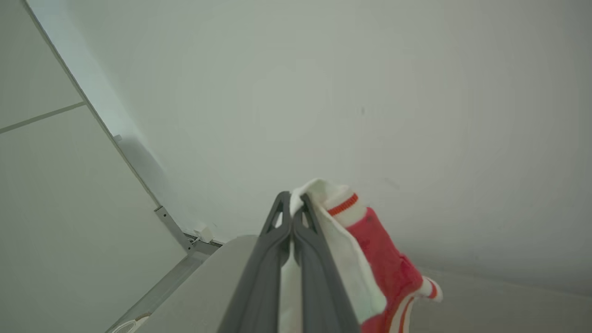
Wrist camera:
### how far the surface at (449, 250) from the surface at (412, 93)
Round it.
Around 34cm.

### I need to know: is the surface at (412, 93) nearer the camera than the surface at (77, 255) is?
Yep.

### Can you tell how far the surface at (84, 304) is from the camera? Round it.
Around 77cm.

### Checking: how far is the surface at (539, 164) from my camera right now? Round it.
Around 32cm.

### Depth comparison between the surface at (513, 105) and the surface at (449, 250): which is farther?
The surface at (449, 250).

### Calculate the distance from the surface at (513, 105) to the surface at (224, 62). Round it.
Around 54cm.

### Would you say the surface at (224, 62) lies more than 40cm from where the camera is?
Yep.

